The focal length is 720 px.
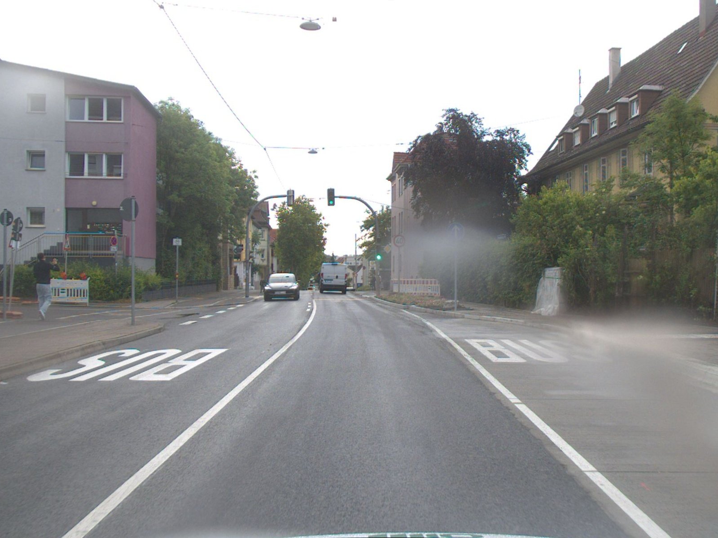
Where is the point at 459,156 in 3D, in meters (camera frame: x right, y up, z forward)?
(6.08, 6.50, 43.71)

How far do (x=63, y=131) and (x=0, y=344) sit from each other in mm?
24616

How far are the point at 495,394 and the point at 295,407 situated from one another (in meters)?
2.49

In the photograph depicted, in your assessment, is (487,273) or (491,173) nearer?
(487,273)

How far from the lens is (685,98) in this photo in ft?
96.8

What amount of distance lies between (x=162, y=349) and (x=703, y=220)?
43.6 ft

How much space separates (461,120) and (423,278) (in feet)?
36.9

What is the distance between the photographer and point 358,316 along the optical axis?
78.9ft

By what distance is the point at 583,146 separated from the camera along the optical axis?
40458mm

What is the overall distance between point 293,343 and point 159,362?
3.55m

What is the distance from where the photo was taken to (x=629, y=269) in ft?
67.2

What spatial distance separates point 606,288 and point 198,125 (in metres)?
31.5

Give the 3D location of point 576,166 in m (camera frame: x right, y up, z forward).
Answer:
(12.31, 5.53, 40.57)

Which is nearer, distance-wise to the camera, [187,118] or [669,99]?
[669,99]

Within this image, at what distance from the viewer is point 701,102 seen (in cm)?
2930

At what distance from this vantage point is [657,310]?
19.4 m

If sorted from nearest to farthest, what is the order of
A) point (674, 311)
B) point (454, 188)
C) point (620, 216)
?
1. point (674, 311)
2. point (620, 216)
3. point (454, 188)

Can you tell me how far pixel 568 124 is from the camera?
49.4 meters

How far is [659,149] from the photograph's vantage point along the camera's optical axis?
79.9ft

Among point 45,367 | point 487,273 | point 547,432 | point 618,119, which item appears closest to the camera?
point 547,432

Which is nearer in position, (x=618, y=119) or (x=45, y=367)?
(x=45, y=367)

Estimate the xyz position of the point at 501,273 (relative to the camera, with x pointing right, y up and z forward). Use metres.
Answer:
(5.56, -0.15, 28.07)

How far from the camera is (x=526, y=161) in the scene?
45312mm
